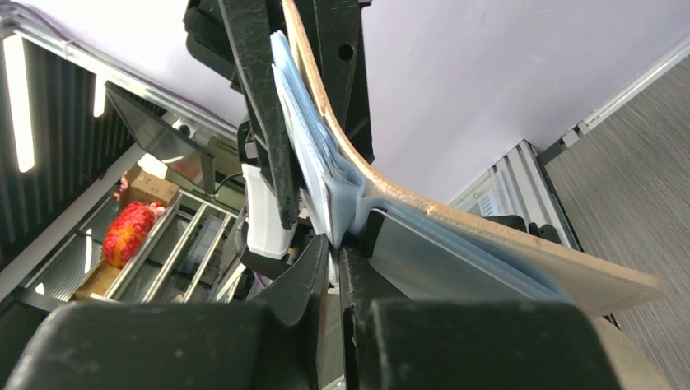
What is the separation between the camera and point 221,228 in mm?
4080

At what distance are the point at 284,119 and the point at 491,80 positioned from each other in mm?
554

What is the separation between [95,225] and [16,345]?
1.245 m

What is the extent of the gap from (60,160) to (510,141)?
12.843 feet

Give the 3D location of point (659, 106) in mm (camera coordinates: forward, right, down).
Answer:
(459, 403, -113)

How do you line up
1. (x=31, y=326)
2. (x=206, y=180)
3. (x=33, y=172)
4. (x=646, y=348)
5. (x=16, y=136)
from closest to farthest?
(x=646, y=348), (x=206, y=180), (x=16, y=136), (x=33, y=172), (x=31, y=326)

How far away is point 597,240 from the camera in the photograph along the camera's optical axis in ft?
1.469

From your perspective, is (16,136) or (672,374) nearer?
(672,374)

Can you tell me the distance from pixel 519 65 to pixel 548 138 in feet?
0.537

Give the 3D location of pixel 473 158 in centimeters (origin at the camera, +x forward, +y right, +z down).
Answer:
(72.1, 25.7, -7.4)

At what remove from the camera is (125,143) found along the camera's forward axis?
13.687ft

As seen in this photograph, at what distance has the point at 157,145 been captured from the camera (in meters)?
0.703

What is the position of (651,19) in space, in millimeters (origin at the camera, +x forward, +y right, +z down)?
(518, 441, -253)

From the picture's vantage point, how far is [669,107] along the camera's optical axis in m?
0.448

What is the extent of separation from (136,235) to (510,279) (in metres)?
3.927

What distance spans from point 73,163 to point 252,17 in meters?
4.238

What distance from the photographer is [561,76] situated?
0.590 meters

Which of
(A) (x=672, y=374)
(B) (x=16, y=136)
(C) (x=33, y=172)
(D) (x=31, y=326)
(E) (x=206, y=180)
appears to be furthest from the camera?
(D) (x=31, y=326)

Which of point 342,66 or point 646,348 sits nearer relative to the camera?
point 342,66

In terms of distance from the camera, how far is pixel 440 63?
60.2cm

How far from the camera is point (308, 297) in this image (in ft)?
0.266

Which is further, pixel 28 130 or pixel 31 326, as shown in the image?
pixel 31 326

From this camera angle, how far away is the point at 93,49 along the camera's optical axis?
654 millimetres
